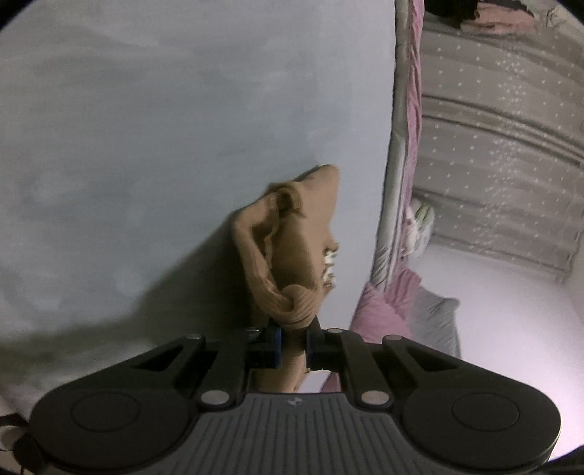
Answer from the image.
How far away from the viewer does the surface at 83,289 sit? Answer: 0.09 meters.
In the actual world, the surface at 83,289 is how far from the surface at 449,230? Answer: 2.79 meters.
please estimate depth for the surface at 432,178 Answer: 2.16 meters.
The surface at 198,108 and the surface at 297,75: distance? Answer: 0.12 meters.
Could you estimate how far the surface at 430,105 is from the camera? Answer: 1.84 meters.
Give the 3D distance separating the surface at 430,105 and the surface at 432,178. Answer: 0.66 meters.
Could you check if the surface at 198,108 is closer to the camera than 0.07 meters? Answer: No.
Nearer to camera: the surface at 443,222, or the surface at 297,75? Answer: The surface at 297,75.
